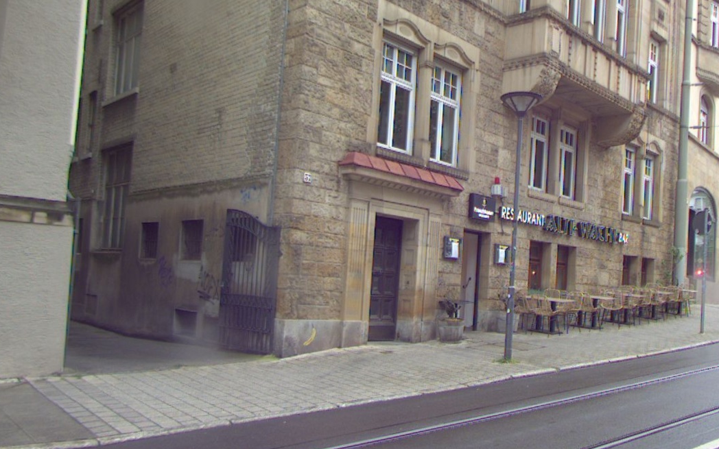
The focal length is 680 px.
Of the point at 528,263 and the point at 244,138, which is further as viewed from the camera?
the point at 528,263

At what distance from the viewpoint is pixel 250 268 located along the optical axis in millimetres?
11379

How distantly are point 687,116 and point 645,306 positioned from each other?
7727 mm

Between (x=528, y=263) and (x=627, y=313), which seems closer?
(x=528, y=263)

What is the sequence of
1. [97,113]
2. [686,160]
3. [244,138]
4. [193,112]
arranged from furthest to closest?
[686,160]
[97,113]
[193,112]
[244,138]

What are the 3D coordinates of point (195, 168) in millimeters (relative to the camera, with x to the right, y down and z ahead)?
(-3176, -1038, 13437)

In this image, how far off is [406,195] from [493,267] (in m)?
3.21

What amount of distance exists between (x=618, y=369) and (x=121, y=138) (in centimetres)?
1248

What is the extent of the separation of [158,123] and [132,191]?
5.57ft

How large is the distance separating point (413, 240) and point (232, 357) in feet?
14.0

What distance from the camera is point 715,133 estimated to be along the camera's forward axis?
2654cm

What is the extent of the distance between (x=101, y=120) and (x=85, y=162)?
56.2 inches

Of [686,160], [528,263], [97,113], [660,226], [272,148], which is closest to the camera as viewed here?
[272,148]

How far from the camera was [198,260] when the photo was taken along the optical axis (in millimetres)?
12794

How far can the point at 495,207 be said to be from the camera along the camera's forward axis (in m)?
14.8

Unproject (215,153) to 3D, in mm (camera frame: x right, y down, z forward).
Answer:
(-2653, -1261, 12793)

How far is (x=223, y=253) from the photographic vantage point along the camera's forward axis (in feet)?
39.1

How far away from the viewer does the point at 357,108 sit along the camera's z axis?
1188 cm

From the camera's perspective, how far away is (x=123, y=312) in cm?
1538

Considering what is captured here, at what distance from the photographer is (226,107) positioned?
1272 centimetres

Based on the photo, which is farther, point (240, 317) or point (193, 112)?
point (193, 112)

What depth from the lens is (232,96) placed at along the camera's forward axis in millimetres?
12495

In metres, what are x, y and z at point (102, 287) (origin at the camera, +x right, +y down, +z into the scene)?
(-6.10, 1.45, 16.45)
